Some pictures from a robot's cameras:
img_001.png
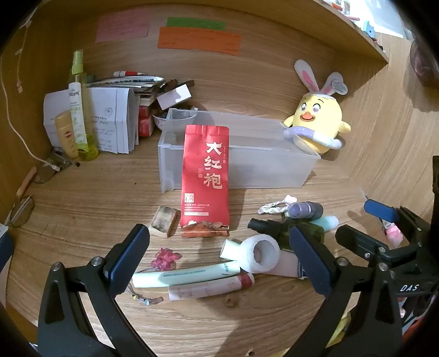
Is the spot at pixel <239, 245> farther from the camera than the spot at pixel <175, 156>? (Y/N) N
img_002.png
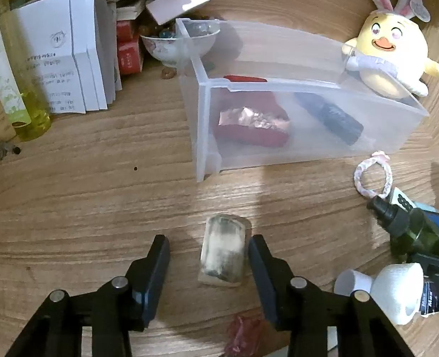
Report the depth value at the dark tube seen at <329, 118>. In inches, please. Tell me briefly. Estimated at 5.4in.
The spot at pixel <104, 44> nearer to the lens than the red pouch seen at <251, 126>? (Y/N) N
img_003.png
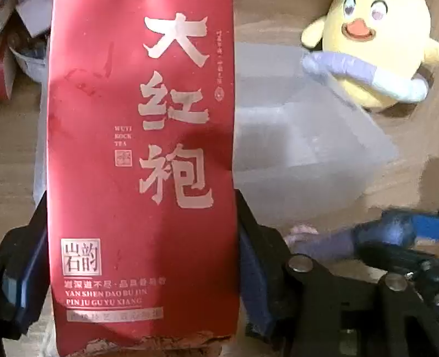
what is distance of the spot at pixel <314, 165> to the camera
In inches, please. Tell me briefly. Approximately 8.3in.
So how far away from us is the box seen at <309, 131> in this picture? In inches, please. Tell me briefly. Close to 13.7in.
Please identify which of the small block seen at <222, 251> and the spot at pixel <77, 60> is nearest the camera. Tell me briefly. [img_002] Closer: the small block seen at <222, 251>
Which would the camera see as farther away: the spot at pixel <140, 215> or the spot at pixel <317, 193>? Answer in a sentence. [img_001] The spot at pixel <317, 193> is farther.
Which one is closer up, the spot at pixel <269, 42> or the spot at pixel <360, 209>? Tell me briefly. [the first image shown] The spot at pixel <360, 209>, by the look of it.
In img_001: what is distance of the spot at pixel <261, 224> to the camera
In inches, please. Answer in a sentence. Its depth is about 7.3in.
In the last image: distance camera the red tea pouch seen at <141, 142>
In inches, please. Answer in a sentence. The red tea pouch seen at <141, 142> sits about 3.5in away.
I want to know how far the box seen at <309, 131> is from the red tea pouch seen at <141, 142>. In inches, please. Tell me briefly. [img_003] About 11.3in.
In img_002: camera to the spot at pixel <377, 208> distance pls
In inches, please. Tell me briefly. Looks like 5.2in.
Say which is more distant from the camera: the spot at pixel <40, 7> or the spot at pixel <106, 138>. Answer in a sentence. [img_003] The spot at pixel <40, 7> is further.
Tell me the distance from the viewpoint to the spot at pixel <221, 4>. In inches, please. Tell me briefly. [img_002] Maybe 10.4in.
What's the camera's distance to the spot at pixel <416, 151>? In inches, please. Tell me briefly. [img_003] Roughly 15.7in.
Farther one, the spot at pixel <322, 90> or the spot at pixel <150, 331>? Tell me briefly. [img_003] the spot at pixel <322, 90>
